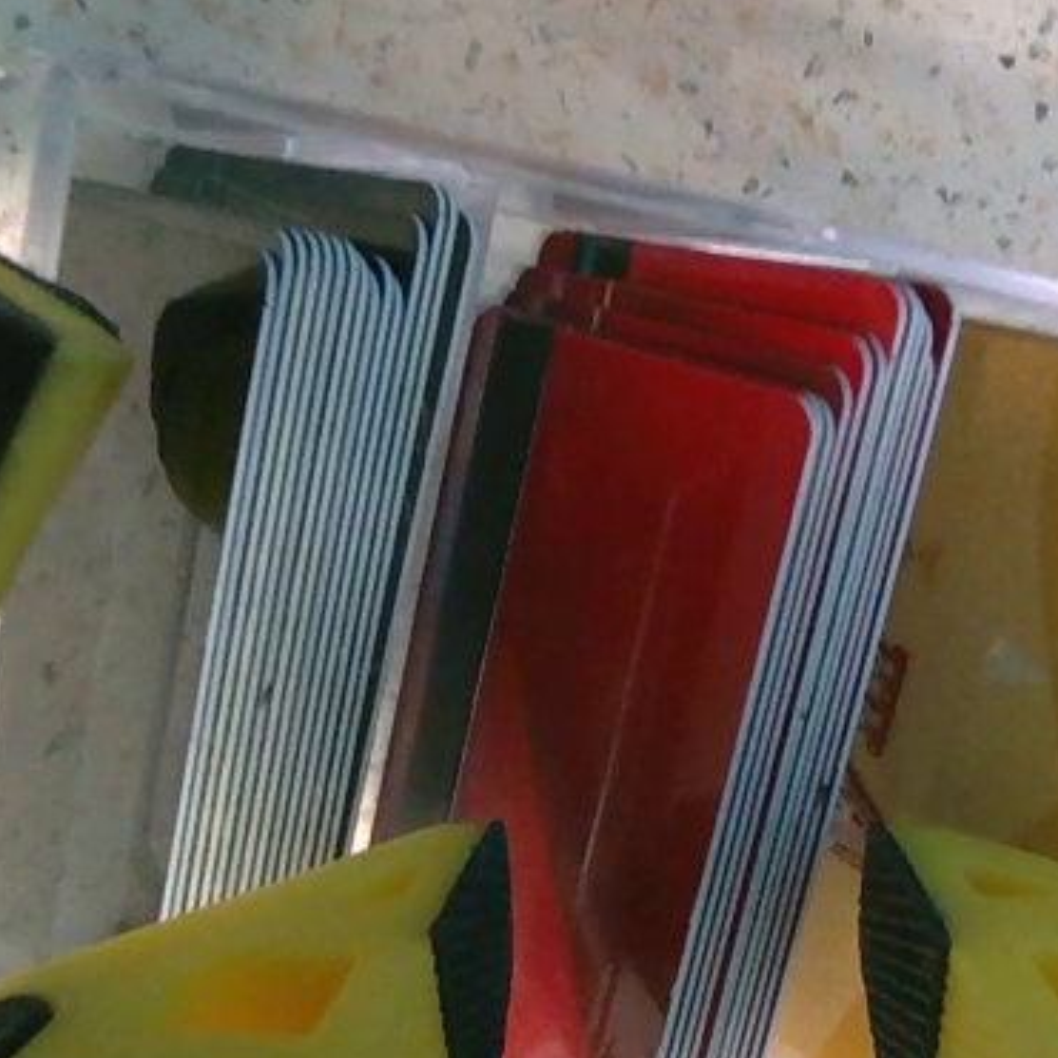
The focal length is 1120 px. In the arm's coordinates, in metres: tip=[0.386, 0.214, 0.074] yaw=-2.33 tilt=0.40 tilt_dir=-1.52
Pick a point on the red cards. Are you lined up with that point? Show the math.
Red cards: at (643, 597)
Spot straight below the gripper: (688, 879)
Offset right in the picture ≈ -0.003 m
Offset up in the picture ≈ 0.025 m
Picture right, in the arm's axes = (cos(yaw), sin(yaw)) = (cos(-2.33), sin(-2.33)) = (-0.688, -0.725)
Picture up, in the arm's axes = (-sin(yaw), cos(yaw)) = (0.725, -0.688)
Move = offset right · picture right + offset up · picture up = -0.003 · (-0.688, -0.725) + 0.025 · (0.725, -0.688) = (0.020, -0.015) m
Goal = tip + move = (0.386, 0.214) + (0.020, -0.015) = (0.406, 0.199) m
Distance to move = √(0.020² + (-0.015)²) = 0.025 m
Lined up (within 0.02 m)? 0.025 ≥ 0.02, so no
